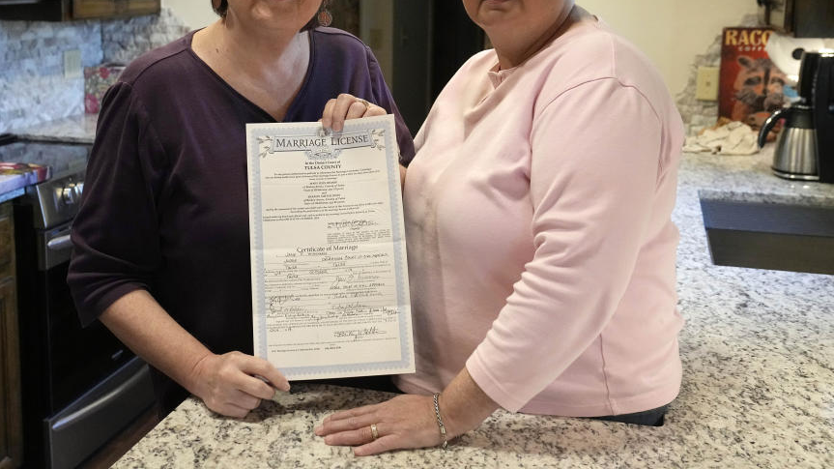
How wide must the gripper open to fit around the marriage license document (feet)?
0.7 ft
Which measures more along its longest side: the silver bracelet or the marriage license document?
the marriage license document
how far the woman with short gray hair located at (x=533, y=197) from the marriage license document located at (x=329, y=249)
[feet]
1.0 ft
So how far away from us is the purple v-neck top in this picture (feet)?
6.3 ft
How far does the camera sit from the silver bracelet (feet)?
5.5 ft
